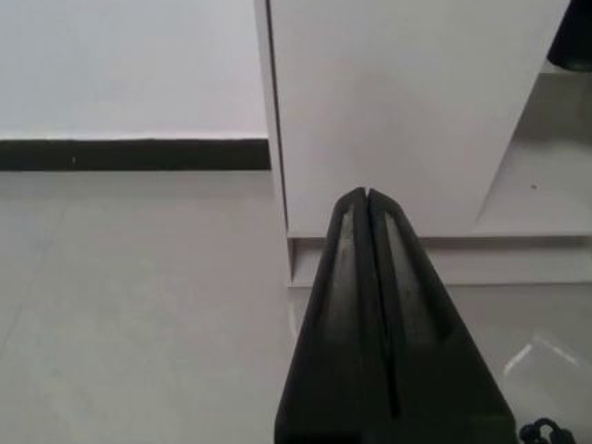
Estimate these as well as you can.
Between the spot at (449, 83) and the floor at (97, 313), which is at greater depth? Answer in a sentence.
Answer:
The floor at (97, 313) is deeper.
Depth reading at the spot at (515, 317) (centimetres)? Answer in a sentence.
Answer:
It's 57.3 cm away.
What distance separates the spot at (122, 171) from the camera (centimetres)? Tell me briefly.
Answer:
71.9 cm.
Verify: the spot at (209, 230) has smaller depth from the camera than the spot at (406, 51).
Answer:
nope
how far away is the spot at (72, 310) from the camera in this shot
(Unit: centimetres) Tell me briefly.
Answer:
Approximately 59.3 cm.
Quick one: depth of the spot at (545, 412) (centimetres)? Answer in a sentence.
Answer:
Its depth is about 50.4 cm.
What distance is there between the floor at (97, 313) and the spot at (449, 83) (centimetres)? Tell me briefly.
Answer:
approx 49.6 cm
